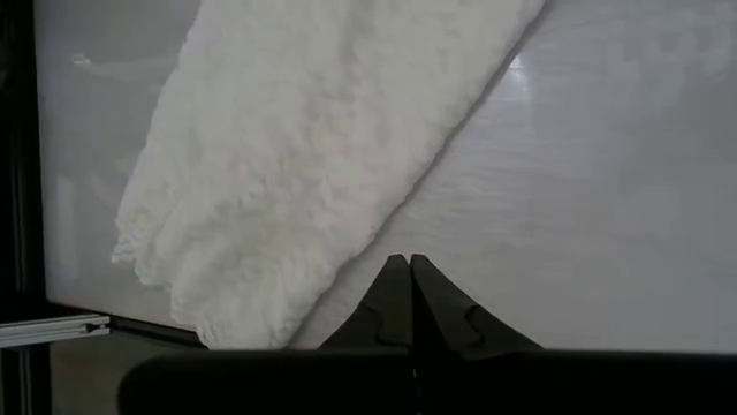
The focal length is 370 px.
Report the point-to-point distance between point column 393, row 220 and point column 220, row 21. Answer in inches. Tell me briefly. They're about 9.1 in apart.
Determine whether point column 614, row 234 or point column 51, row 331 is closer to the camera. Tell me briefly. It's point column 614, row 234.
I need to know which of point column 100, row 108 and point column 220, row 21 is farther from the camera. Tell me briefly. I'd go with point column 100, row 108.
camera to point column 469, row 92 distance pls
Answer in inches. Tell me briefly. Maybe 9.7 in.
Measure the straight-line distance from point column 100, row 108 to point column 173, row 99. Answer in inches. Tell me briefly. Straight line: 4.2 in.
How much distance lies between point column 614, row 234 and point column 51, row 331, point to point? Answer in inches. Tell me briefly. Just about 20.5 in.
